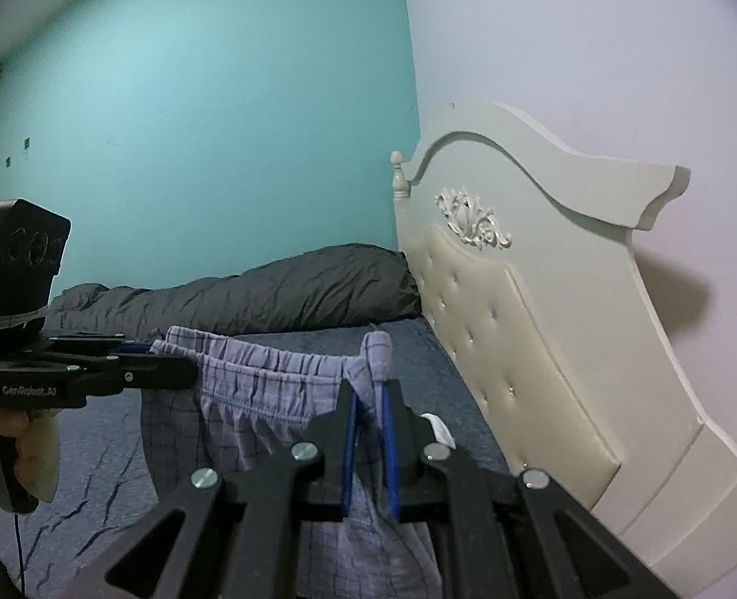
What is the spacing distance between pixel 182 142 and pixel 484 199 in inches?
51.51

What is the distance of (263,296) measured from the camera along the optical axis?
42.20 inches

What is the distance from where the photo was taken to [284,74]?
1067 mm

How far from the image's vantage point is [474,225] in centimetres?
56.9

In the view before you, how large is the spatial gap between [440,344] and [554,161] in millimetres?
640

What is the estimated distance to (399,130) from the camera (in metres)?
1.194

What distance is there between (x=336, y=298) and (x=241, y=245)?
0.594 meters

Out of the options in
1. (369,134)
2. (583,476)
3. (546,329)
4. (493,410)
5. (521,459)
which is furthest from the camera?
(369,134)

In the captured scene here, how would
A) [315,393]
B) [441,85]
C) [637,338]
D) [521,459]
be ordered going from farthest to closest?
[441,85] > [521,459] > [637,338] > [315,393]

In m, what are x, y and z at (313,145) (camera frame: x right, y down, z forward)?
(-0.225, -0.633, 1.205)

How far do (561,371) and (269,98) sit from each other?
4.479 feet

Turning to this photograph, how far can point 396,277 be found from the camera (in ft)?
3.404

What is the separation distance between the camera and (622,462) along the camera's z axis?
228 mm

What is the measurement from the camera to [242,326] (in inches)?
41.75

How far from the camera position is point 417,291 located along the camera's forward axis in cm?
102.5

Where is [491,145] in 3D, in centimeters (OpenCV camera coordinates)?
(19.5, -24.7, 44.5)

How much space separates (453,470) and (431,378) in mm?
715

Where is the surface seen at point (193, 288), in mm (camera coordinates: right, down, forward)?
(-718, -48, 1182)

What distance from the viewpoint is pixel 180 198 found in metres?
1.223

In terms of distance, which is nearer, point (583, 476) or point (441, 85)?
point (583, 476)

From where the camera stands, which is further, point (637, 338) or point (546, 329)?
point (546, 329)

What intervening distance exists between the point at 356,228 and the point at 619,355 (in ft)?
3.958

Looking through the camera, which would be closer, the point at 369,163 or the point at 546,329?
the point at 546,329
